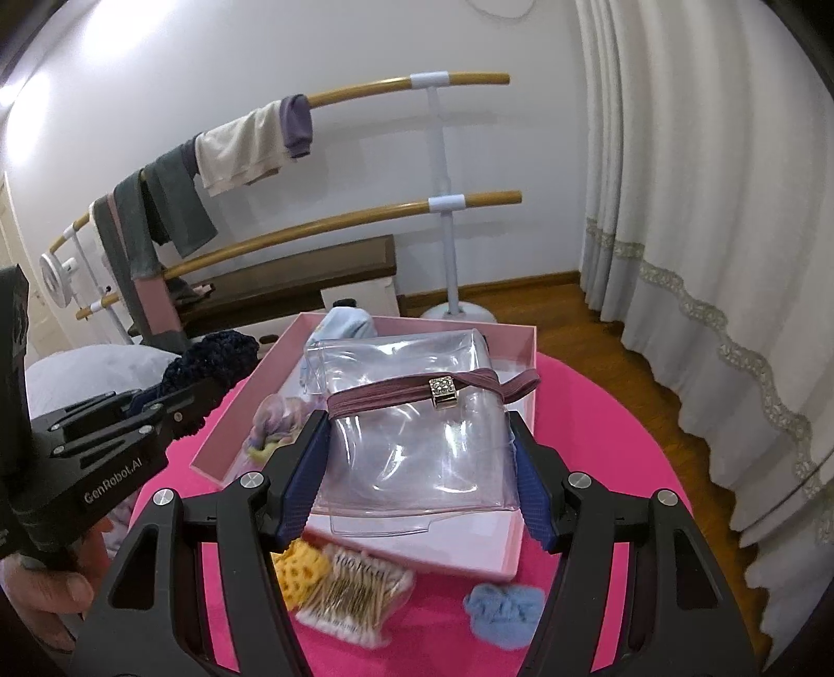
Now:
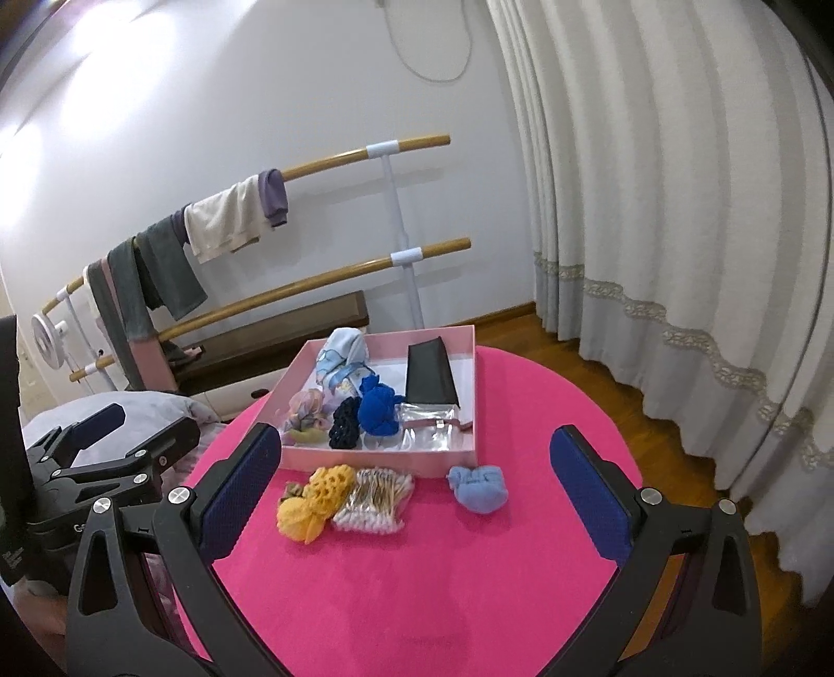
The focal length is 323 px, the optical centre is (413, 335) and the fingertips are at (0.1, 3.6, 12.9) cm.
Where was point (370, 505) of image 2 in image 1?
[346, 615]
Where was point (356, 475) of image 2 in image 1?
[332, 564]
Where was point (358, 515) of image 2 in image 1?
[328, 624]
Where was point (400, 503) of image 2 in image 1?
[391, 606]
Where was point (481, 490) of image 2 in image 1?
[509, 631]
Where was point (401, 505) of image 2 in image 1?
[393, 608]
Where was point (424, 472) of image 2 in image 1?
[432, 570]
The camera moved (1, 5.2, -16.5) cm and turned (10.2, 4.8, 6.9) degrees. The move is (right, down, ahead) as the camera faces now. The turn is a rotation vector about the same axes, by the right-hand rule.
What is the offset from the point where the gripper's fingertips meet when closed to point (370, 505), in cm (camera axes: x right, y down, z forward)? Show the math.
Match in image 1: (346, 615)
Lens distortion: too large to triangulate
Estimated depth ~ 27.7 cm
Right of the camera ~ -4.1 cm
Down from the camera ~ 16.3 cm
From the fingertips = (right, down, depth) - fingertips = (-4.1, 16.3, 27.7) - (0.1, 3.6, 12.9) = (-4.2, 12.7, 14.8) cm
Between the fingers? no
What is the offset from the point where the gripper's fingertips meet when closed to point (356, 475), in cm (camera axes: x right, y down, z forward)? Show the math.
Match in image 1: (332, 564)
Lens distortion: too large to triangulate
Estimated depth ~ 31.4 cm
Right of the camera ~ -5.9 cm
Down from the camera ~ 14.8 cm
From the fingertips = (right, down, depth) - fingertips = (-5.9, 14.8, 31.4) - (0.1, 3.6, 12.9) = (-6.0, 11.2, 18.5) cm
Between the fingers? no
